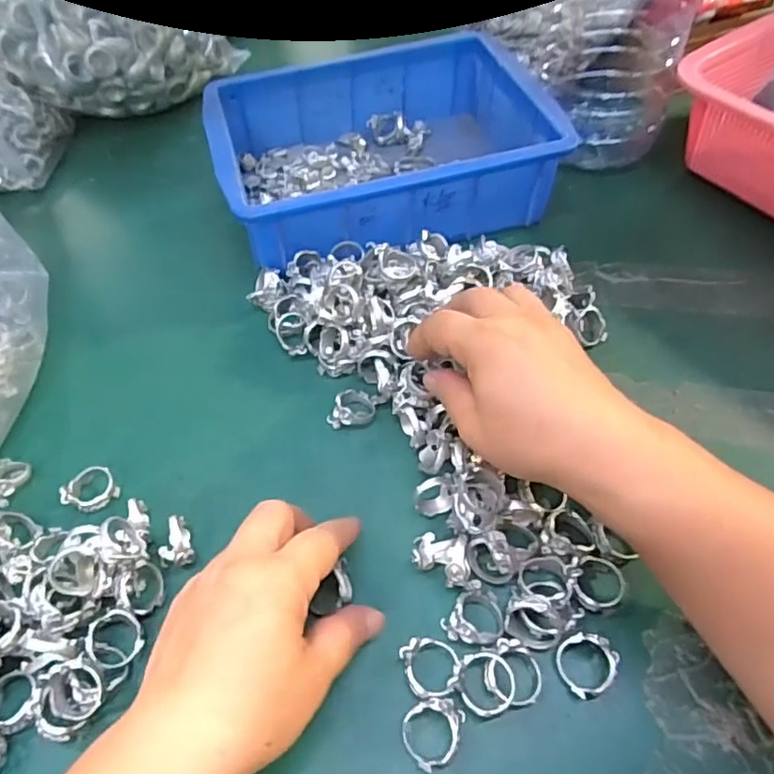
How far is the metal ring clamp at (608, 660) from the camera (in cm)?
26.9
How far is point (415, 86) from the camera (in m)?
0.425
